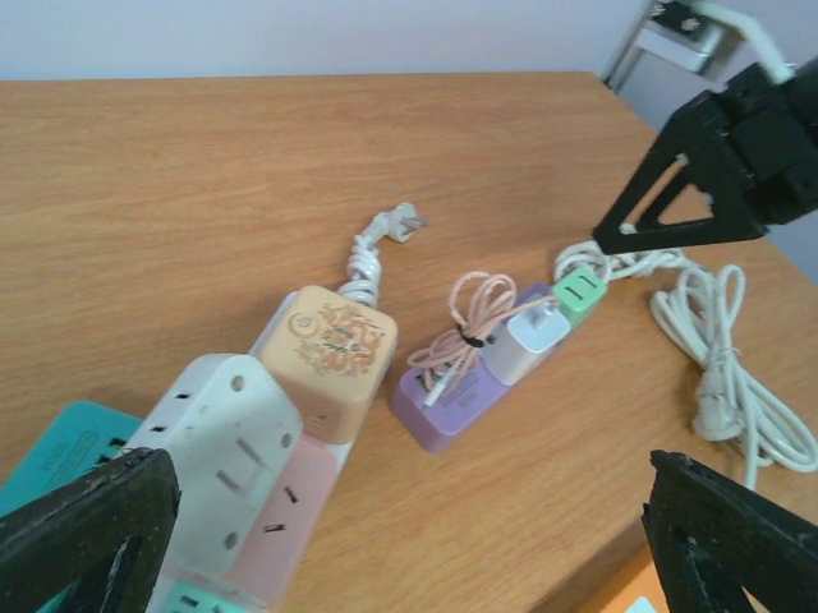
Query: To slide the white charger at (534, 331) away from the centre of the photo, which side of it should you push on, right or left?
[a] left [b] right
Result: [a] left
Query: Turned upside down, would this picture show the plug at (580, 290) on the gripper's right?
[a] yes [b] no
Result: [b] no
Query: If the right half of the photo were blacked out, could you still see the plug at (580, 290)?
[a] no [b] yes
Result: [a] no
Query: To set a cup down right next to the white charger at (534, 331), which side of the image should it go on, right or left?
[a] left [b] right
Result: [b] right
